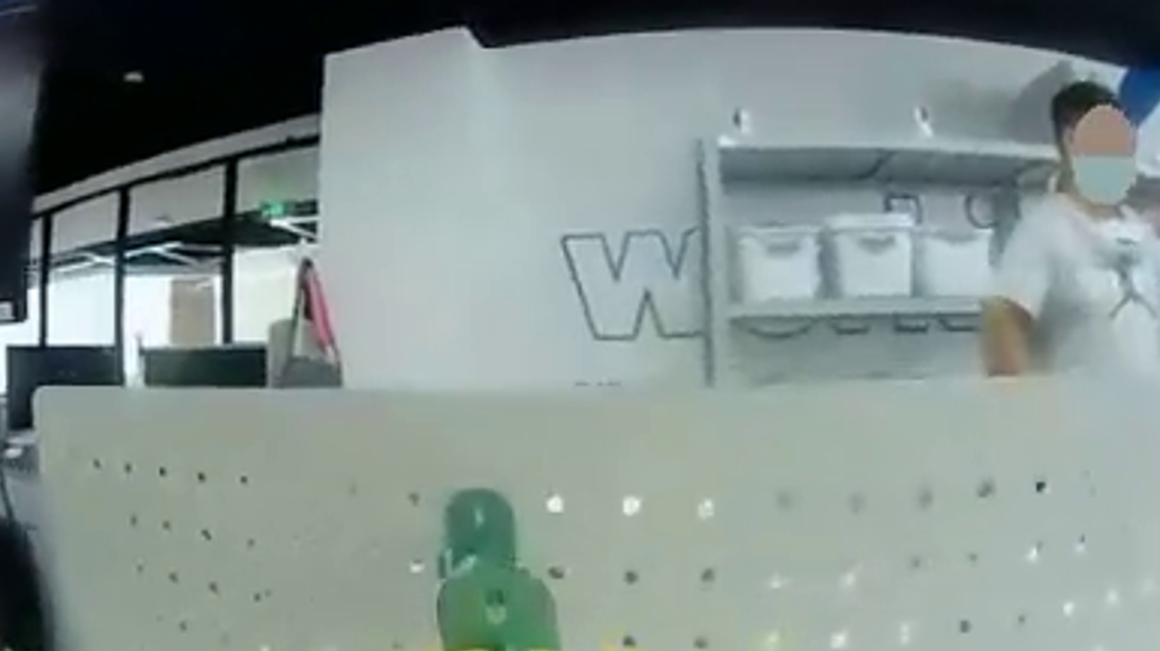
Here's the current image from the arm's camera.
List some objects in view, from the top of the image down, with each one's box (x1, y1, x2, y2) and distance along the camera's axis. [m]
- white storage bin: [826, 214, 913, 298]; 1.820 m
- white storage bin: [735, 226, 823, 304]; 1.945 m
- white storage bin: [913, 229, 991, 298]; 1.740 m
- black computer monitor: [6, 344, 121, 434]; 2.123 m
- black computer monitor: [142, 344, 268, 389]; 3.383 m

